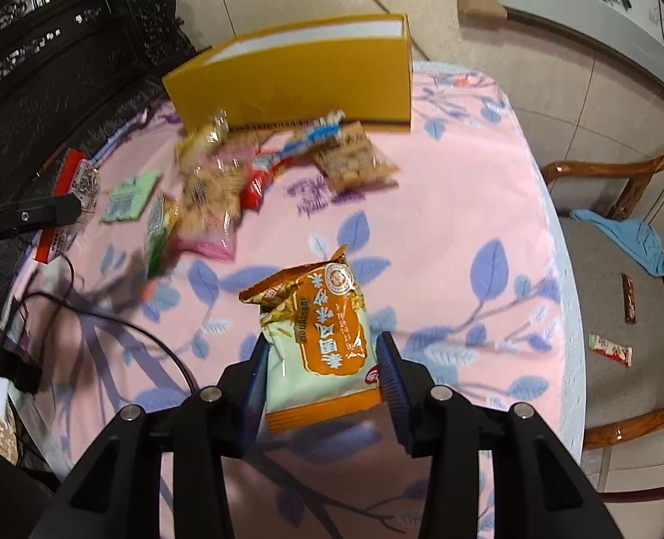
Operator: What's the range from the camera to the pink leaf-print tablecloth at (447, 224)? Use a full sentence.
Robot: The camera sees the pink leaf-print tablecloth at (447, 224) at a depth of 22.3 cm.
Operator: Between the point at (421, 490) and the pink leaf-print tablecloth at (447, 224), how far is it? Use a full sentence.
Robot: The direct distance between the pink leaf-print tablecloth at (447, 224) and the point at (421, 490) works out to 19.9 cm.
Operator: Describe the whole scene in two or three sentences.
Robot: A table covered with a pink cloth printed with blue and purple leaves holds a group of small packaged snacks and an open yellow box. Two black gripper fingers are on either side of an orange and pale green packet at the front. To the right is a wooden-armed chair with a blue cloth and two small wrapped items on its seat, standing on a tiled floor.
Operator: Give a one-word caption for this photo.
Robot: Snacks
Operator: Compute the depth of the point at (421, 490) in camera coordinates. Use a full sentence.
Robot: The distance between the lens and the point at (421, 490) is 12.3 cm.
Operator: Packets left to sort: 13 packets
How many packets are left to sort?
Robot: There are 13 packets left to sort.
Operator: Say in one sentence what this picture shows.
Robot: A black gripper is around an orange and pale green snack packet above a table with a pink leaf-print cloth, with more wrapped snacks and a yellow box behind it.
